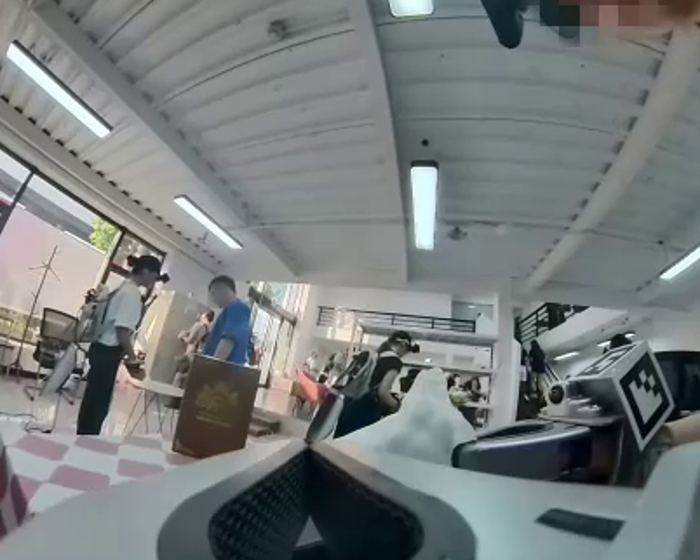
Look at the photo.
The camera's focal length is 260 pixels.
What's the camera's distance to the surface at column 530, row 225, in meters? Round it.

2.76 m

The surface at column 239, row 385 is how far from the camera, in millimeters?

515 mm

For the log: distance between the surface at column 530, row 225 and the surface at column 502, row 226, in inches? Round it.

19 in

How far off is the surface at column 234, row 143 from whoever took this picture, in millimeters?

2327 mm

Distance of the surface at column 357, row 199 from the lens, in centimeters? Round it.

296 cm

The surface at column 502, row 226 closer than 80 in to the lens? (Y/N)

N

